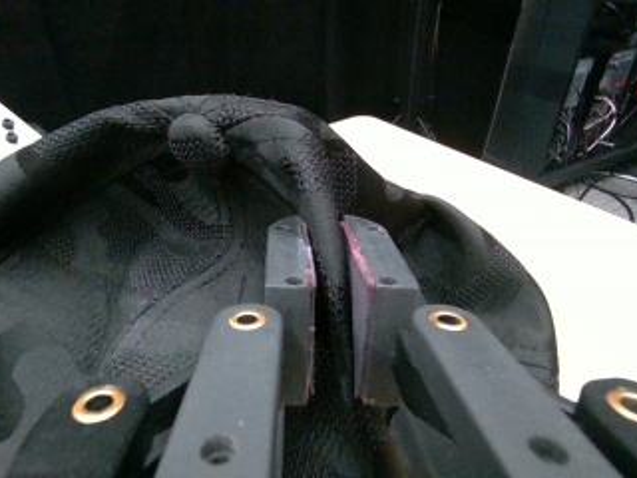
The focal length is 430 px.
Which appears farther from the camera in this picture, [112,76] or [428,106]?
[428,106]

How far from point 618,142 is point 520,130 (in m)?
0.621

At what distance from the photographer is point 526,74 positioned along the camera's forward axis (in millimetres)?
1378

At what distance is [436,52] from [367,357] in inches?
60.99

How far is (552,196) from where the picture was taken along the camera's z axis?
0.487m

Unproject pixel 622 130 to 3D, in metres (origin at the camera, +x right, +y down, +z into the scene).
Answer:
(1.192, -0.428, 1.783)

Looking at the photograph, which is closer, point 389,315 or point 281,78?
point 389,315

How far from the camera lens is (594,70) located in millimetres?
1493

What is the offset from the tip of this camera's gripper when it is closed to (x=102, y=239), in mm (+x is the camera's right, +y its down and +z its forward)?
(-60, -6, 2)

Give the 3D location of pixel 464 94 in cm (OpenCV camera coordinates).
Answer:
(49.5, -49.2, 150.8)

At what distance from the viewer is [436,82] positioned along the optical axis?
1.534 metres

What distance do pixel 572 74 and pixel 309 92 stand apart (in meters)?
0.779

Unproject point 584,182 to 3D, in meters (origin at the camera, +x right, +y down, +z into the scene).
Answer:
(1.072, -0.230, 1.824)

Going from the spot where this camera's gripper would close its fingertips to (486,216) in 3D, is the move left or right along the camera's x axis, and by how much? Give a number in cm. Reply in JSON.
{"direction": "right", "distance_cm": 17.1}

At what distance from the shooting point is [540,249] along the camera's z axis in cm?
41.2

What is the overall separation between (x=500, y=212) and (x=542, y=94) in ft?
3.710

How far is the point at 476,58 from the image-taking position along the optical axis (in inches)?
56.32

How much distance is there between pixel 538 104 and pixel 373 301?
155.0 centimetres

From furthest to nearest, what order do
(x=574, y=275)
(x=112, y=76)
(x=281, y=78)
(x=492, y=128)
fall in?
(x=492, y=128)
(x=281, y=78)
(x=112, y=76)
(x=574, y=275)

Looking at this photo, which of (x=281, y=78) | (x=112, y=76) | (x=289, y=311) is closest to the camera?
(x=289, y=311)

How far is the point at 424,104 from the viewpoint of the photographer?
149.3 cm

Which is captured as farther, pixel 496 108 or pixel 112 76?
pixel 496 108

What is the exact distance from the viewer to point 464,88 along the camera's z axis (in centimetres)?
149.8

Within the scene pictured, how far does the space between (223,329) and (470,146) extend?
165.0 centimetres

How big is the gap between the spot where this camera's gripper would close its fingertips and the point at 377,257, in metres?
0.026

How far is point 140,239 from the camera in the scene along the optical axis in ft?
0.378

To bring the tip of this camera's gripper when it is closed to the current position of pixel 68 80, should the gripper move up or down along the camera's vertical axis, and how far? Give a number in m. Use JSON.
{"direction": "up", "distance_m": 0.363}
